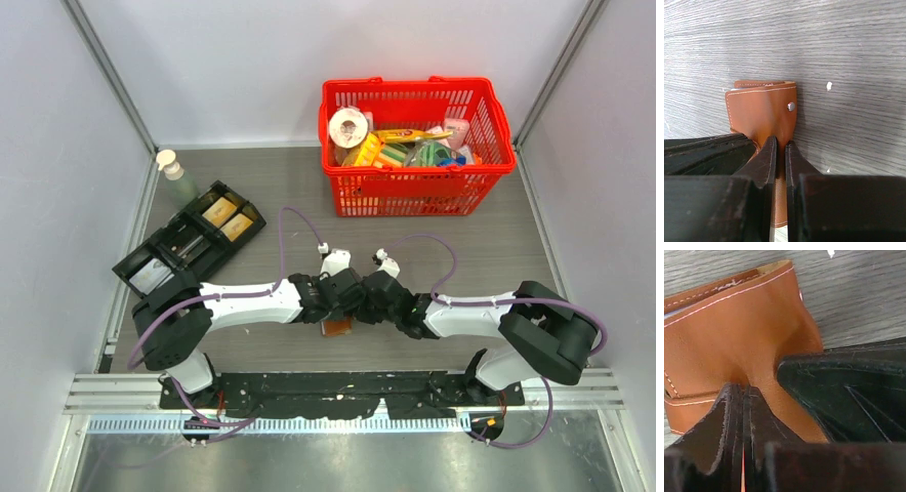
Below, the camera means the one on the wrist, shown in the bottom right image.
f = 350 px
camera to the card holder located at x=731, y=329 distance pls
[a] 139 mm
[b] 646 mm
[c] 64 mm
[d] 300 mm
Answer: [a] 139 mm
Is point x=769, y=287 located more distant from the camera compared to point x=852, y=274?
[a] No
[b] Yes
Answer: [a] No
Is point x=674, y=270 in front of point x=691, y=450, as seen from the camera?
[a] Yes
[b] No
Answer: [b] No
